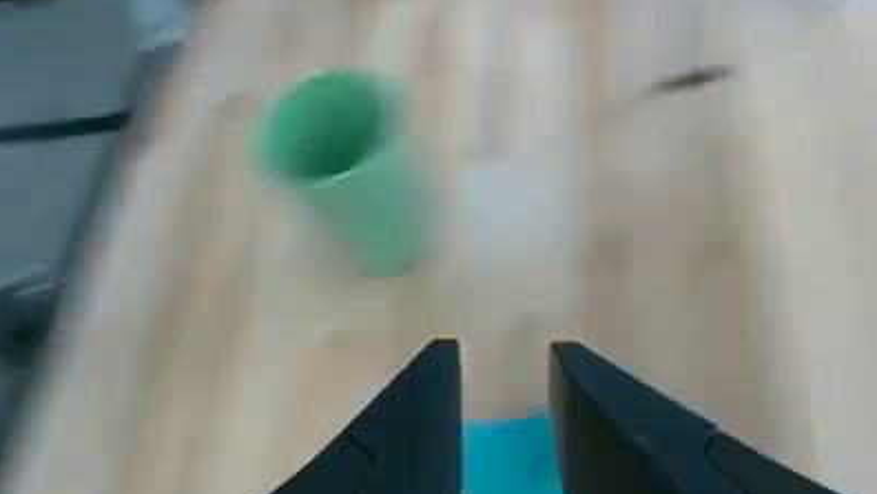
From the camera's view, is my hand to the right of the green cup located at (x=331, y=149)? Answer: Yes.
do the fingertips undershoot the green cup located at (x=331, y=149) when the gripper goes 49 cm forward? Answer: No.
